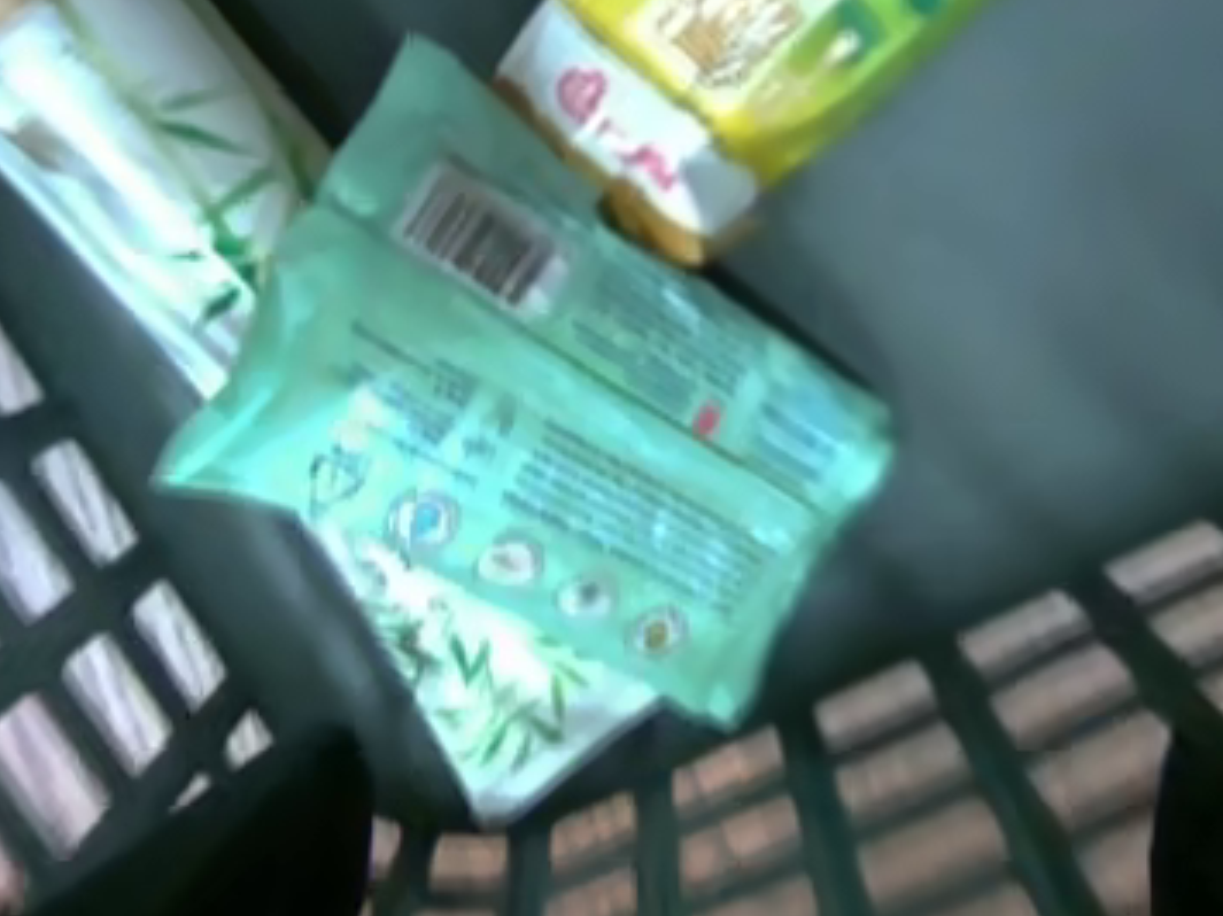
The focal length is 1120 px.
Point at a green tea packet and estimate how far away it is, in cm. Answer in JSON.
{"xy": [508, 401], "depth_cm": 20.3}
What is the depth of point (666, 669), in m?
0.231
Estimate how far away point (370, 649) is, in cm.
26.4
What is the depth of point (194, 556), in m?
0.249
